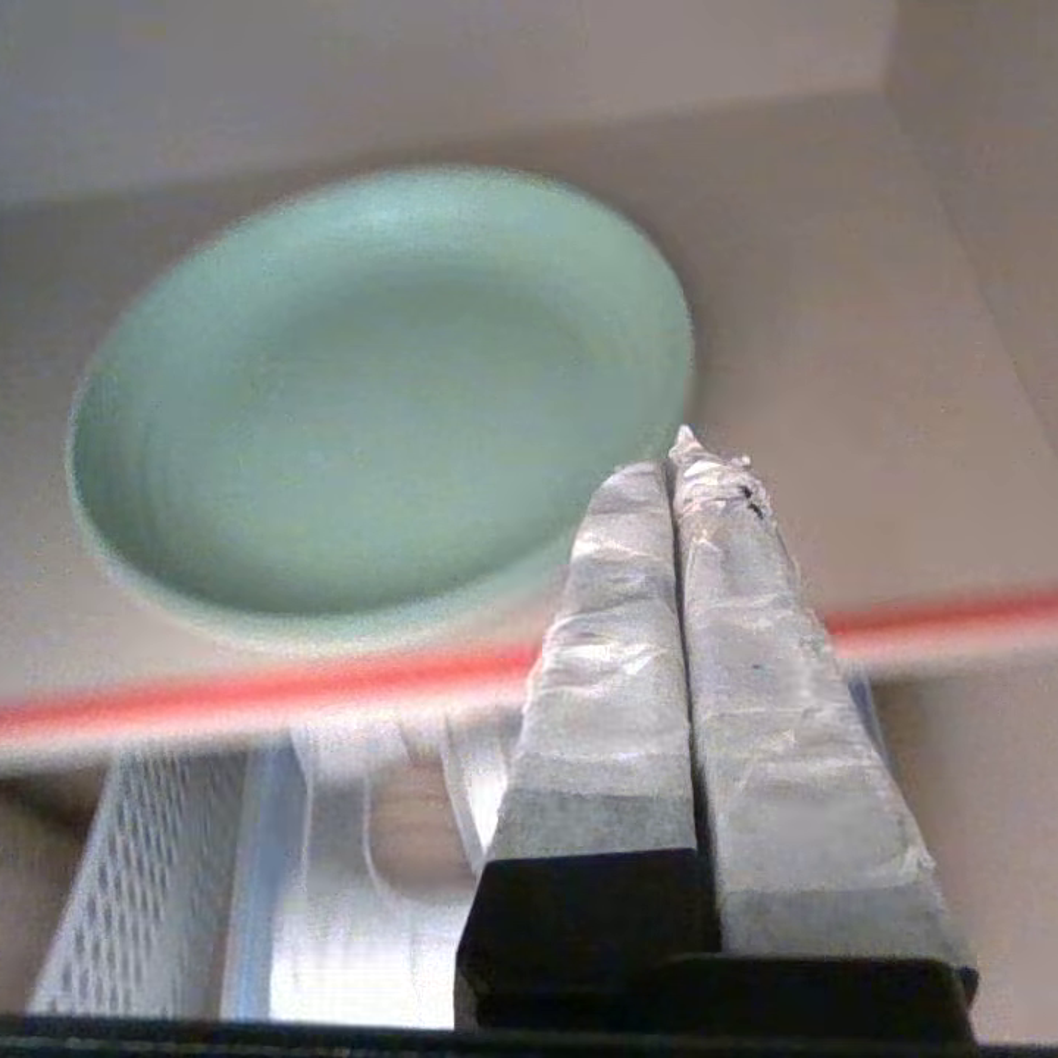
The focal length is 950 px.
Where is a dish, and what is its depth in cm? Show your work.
Position in the image: (384, 397)
Endpoints: (72, 479), (691, 328)
Apparent size = √((691 − 72)² + (479 − 328)²) = 637 px
Real size ≈ 20.6 cm
Distance = focal length × real size / apparent size = 950 × 20.6 / 637 = 30.7 cm
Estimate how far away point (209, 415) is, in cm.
33.9
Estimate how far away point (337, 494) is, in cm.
31.5
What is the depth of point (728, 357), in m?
0.329
